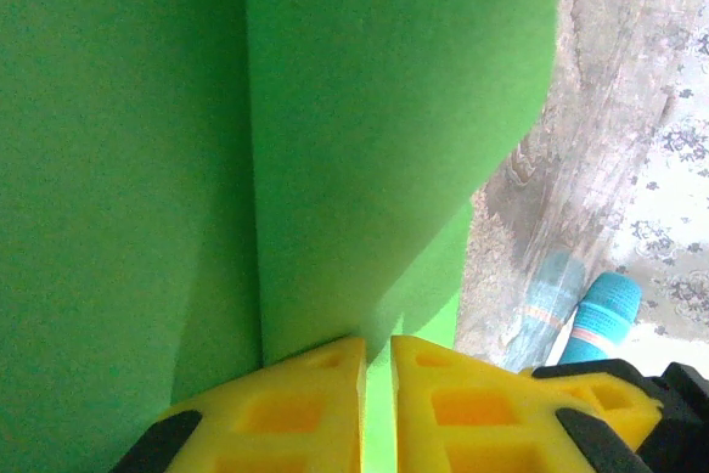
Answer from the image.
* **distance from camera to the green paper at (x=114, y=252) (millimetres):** 51
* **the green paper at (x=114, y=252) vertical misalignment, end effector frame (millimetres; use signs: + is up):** +43
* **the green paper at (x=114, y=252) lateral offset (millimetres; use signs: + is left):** +28
